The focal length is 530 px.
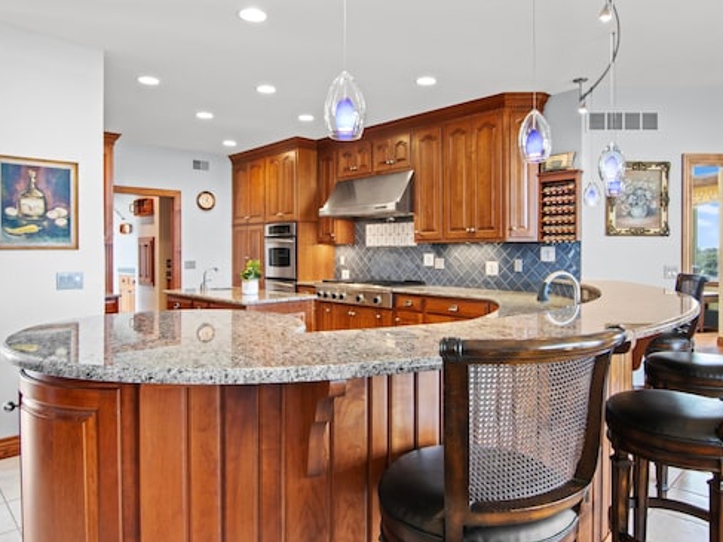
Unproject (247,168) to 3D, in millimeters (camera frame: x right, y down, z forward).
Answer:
(-1551, -1392, 7121)

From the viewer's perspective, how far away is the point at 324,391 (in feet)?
4.29

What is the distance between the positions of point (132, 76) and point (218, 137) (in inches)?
83.0

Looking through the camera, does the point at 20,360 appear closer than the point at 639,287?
Yes

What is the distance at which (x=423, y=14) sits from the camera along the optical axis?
9.92 feet

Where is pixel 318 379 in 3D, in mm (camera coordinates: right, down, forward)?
(-99, 249, 1226)

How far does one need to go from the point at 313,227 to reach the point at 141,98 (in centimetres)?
250

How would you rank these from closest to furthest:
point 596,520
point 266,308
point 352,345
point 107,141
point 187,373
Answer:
point 187,373 < point 352,345 < point 596,520 < point 266,308 < point 107,141

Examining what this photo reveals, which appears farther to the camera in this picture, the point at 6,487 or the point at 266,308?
the point at 266,308

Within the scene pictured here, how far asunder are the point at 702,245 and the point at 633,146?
6.21 m

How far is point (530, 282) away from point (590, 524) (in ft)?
9.57

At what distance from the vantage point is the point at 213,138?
20.7 feet

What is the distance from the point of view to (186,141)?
6.43m

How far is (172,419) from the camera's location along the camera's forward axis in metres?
1.40

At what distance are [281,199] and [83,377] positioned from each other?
5.42m

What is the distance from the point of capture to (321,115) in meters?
5.20

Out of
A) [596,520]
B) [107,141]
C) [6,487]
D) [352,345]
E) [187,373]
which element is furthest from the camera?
[107,141]

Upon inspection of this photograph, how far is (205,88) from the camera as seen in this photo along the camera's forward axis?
4.43 m

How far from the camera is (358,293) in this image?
17.5ft

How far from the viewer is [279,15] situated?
10.0 ft

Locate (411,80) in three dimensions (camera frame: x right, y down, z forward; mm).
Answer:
(404, -1525, 4194)

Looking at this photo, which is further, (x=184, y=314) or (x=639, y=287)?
(x=639, y=287)

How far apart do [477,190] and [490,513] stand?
3946 mm
